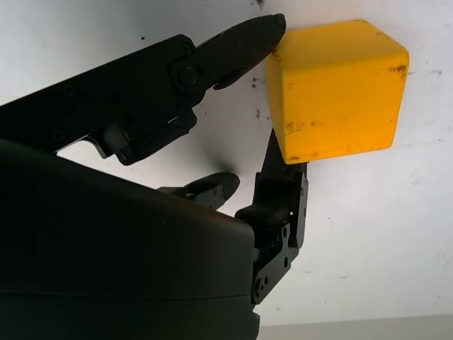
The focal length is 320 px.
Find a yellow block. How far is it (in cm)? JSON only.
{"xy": [338, 87], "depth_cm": 12.1}
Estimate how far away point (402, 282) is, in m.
0.41
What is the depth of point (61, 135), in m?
0.07
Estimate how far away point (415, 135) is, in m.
0.22
